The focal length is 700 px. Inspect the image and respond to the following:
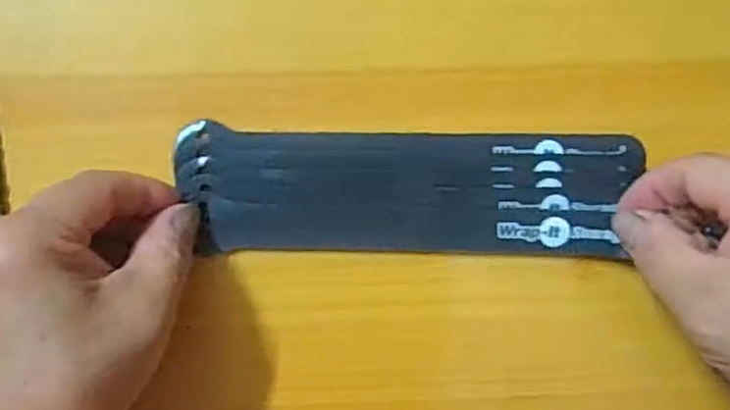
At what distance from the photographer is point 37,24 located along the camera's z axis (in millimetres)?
294

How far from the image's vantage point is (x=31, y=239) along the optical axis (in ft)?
0.738

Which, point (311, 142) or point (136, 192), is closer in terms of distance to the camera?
point (136, 192)

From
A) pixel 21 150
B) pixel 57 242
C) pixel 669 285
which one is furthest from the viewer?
pixel 21 150

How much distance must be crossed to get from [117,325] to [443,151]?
148 millimetres

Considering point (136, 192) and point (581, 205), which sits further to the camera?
point (581, 205)

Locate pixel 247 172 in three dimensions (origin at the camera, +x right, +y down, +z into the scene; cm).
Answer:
(-4.9, -1.4, 29.3)

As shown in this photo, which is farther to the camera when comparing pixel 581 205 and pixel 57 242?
pixel 581 205

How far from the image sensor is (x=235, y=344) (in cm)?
29.8

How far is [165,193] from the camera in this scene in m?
0.278

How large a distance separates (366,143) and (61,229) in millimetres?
128

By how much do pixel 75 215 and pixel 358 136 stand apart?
0.394 ft

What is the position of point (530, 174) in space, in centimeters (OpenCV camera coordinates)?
(7.0, -1.3, 29.5)

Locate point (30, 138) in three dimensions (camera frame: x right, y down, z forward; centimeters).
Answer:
(-14.1, -2.8, 29.4)

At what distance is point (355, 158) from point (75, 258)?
4.79 inches

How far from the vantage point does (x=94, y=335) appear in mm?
226

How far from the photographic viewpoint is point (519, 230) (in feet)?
0.961

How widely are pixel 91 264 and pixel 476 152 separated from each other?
0.158m

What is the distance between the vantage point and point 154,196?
10.73 inches

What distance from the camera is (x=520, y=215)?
29.3 cm

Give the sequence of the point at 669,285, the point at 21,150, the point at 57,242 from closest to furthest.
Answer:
the point at 57,242
the point at 669,285
the point at 21,150

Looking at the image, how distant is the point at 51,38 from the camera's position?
0.969ft
